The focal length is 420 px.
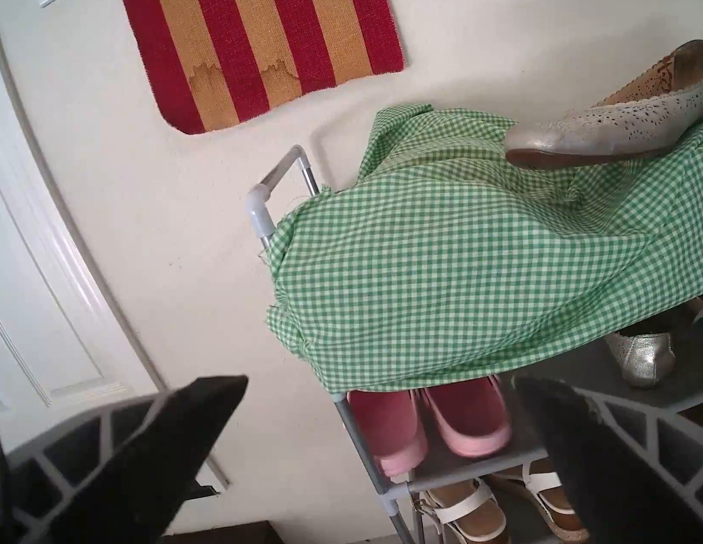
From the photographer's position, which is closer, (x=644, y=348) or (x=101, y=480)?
(x=101, y=480)

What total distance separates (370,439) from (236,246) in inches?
14.44

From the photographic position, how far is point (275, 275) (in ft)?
1.056

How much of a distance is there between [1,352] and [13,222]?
344 mm

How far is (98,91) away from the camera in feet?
1.910

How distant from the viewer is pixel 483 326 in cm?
28.7

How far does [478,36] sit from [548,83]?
120mm

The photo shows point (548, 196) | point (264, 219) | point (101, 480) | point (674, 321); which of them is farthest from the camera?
point (674, 321)

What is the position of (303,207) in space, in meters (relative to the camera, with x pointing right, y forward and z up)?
(-0.037, 0.321, 0.049)

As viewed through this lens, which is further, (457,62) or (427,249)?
(457,62)

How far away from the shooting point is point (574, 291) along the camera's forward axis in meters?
0.270

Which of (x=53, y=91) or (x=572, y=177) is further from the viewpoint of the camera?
(x=53, y=91)

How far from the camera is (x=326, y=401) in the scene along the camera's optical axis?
76.7 cm

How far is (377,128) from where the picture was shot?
51.8cm

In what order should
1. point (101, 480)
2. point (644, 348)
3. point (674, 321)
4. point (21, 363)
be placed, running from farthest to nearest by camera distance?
point (21, 363) > point (674, 321) > point (644, 348) > point (101, 480)

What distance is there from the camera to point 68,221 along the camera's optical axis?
0.653m

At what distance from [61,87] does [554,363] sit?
816 millimetres

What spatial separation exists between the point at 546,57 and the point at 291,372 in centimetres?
64.5

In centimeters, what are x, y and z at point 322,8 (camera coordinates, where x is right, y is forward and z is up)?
(-4.1, 53.0, 35.0)

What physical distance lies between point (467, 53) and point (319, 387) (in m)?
0.595

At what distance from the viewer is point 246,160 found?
613 mm

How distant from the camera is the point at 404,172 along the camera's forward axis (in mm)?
318

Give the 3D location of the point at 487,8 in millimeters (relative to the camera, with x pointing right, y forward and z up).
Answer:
(181, 522, 358)
